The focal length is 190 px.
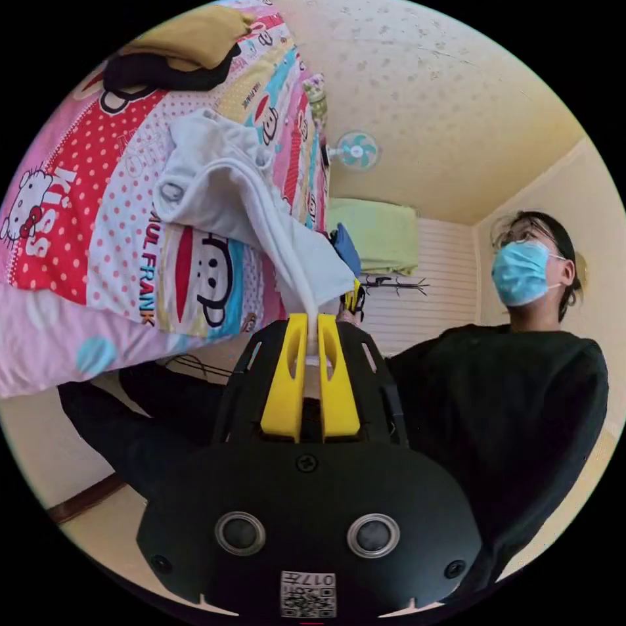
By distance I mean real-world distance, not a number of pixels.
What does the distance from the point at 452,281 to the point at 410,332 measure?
3.697ft

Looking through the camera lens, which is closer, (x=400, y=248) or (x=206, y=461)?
(x=206, y=461)

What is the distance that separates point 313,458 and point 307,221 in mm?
1166

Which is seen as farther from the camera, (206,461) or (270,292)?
(270,292)

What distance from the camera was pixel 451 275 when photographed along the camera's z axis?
251.3cm

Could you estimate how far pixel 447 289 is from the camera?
2.54 metres

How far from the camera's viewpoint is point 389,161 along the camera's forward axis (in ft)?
5.08

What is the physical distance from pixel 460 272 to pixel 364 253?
1.74 metres

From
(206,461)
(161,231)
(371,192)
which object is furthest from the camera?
(371,192)

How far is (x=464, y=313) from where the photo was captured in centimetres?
249.2

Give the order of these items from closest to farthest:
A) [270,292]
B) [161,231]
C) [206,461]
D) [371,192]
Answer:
1. [206,461]
2. [161,231]
3. [270,292]
4. [371,192]

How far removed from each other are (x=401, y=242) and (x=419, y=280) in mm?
679

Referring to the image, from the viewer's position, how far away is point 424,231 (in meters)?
2.56

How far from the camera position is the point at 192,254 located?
0.923 feet

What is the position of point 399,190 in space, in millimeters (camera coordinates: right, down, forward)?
(1170, -1675, 2037)

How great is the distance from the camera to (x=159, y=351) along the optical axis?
0.789 feet

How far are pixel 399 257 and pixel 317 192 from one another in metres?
1.73

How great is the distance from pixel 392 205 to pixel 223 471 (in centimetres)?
311.2

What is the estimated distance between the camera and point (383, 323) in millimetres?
2764

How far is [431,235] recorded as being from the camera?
254.7cm

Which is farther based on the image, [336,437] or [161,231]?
[161,231]

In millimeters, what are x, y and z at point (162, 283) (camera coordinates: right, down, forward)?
(-231, -47, 227)

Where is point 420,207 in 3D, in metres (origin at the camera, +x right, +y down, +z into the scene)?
(1.662, -1.651, 2.320)
